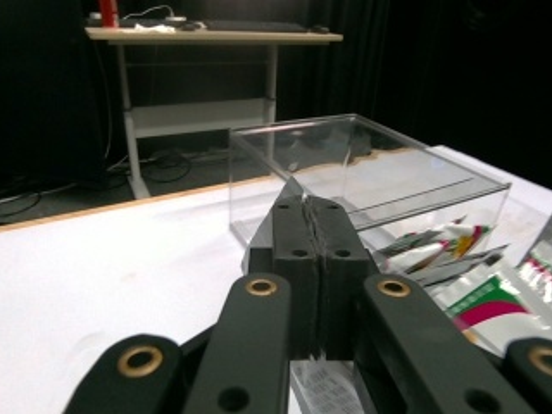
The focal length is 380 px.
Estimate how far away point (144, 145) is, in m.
2.031
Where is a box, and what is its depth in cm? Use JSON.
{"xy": [357, 164], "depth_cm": 43.1}
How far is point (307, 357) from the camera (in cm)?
8.2
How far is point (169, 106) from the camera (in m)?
1.775
